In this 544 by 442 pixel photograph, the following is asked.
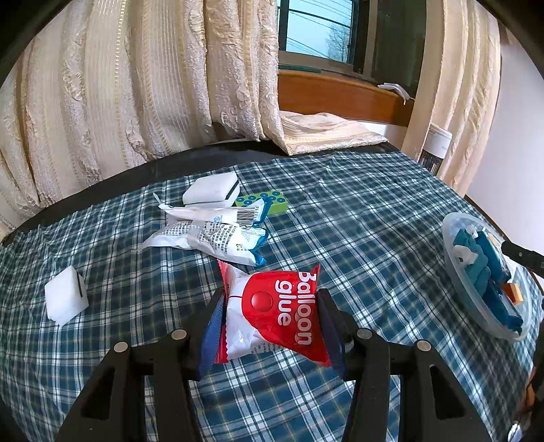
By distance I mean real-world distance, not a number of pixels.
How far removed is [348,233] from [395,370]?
188 mm

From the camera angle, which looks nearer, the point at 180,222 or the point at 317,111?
the point at 180,222

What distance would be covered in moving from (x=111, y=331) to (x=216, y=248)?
0.13 metres

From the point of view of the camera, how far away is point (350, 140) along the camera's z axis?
0.43 metres

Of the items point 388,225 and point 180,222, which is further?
point 388,225

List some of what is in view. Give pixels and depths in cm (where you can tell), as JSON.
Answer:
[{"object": "clear plastic bowl", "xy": [476, 299]}, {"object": "plaid tablecloth", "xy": [340, 211], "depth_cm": 26.3}, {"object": "Balloon glue packet", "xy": [272, 316], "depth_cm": 10.3}]

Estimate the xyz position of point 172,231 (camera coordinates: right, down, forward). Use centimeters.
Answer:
(-9.4, -0.7, 17.9)

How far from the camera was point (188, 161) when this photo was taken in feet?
1.12

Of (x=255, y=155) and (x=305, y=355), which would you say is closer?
(x=305, y=355)

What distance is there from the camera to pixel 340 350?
2.79 inches

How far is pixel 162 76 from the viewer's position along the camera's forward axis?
0.677 feet

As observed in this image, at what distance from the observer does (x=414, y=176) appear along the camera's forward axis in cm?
37.6

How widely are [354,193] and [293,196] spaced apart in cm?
9.9

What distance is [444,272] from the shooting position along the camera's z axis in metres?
0.19

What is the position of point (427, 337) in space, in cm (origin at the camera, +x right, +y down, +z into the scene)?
(14.6, 9.3, 14.2)

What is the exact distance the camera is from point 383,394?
0.04 m

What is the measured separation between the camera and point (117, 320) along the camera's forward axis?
14.1 centimetres

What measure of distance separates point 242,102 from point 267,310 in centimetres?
28.3
